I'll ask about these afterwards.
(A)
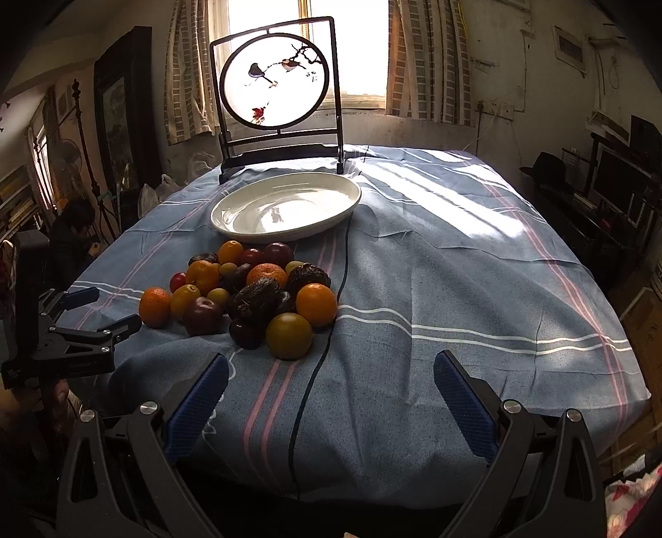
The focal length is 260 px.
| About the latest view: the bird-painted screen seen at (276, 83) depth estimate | 52.1 cm |
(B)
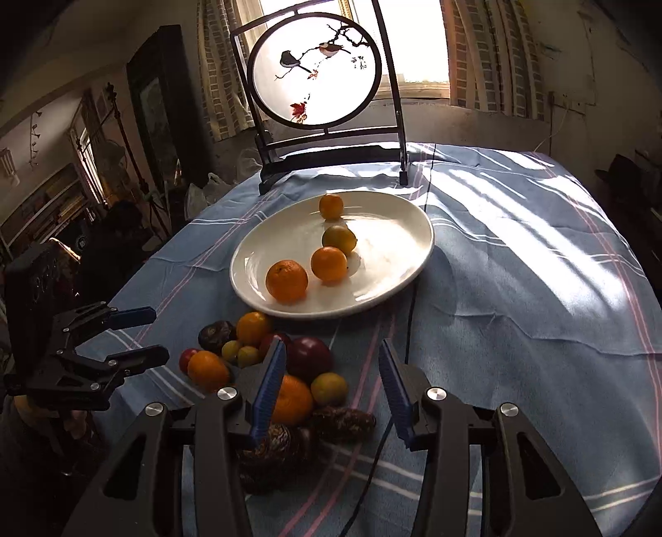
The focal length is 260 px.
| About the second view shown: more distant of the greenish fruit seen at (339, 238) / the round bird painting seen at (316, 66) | The round bird painting |
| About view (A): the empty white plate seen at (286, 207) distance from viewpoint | 43.7 cm |
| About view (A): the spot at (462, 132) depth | 103.7 cm |
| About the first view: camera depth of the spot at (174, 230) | 43.3 cm |
